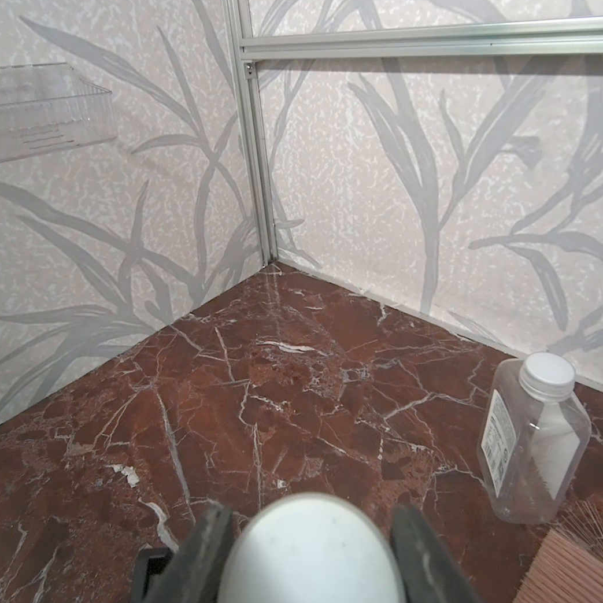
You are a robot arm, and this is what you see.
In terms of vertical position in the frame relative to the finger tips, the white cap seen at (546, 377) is further up.
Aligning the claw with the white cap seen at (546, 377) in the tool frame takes 0.199 m to the right and 0.114 m down.
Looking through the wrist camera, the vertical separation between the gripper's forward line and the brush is 0.278 m down.
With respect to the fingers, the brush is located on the right.
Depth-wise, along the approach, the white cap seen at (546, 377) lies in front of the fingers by 0.207 m.
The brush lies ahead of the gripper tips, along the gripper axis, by 0.131 m.
